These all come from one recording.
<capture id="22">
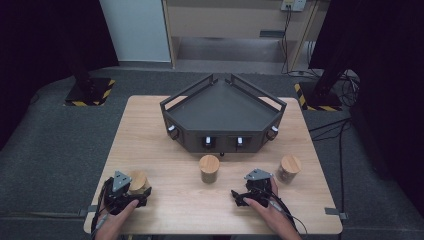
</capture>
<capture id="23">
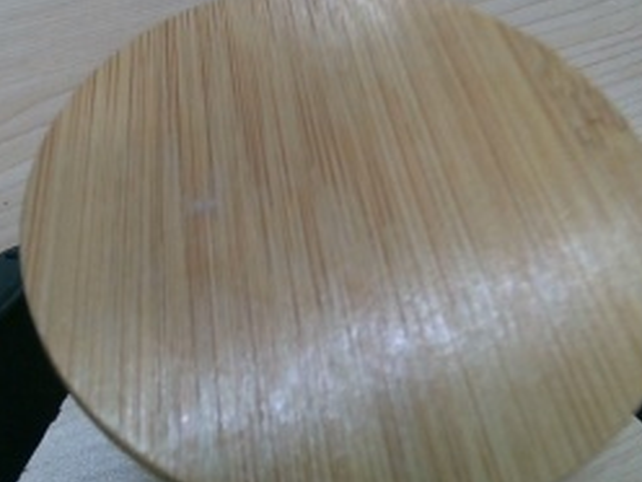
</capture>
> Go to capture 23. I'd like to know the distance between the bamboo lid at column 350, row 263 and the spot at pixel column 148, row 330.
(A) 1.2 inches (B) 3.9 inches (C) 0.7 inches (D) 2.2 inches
(C)
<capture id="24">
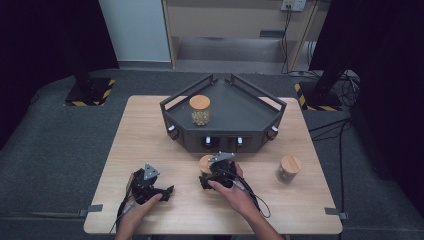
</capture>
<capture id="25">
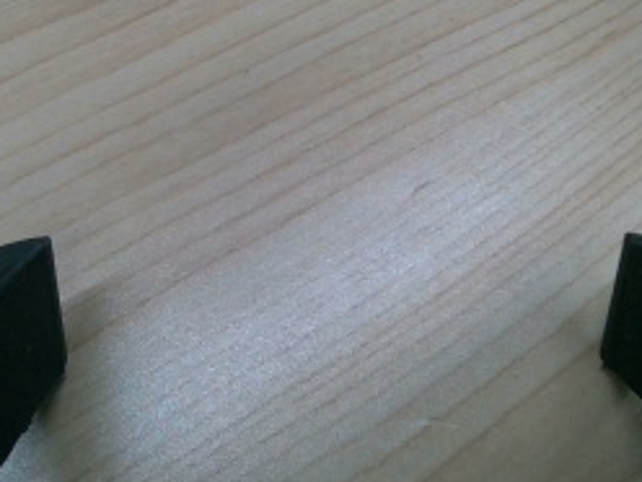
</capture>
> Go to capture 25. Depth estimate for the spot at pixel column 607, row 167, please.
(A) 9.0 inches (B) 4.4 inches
(B)
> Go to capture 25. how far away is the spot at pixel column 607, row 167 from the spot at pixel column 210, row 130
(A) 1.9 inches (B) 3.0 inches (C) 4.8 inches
(B)
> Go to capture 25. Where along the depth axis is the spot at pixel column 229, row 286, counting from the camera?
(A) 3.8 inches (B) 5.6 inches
(A)
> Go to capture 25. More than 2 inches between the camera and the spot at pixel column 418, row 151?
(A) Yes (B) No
(A)
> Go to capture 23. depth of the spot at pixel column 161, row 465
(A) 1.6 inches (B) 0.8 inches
(A)
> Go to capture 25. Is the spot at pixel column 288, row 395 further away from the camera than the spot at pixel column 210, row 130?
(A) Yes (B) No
(B)
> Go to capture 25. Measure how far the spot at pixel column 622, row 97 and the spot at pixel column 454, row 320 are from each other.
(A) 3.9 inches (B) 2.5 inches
(B)
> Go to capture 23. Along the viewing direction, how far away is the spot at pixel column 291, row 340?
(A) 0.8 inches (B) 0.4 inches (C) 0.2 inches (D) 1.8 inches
(D)
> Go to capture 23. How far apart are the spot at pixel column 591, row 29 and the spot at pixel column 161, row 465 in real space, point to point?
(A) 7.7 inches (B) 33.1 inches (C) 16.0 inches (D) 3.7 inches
(A)
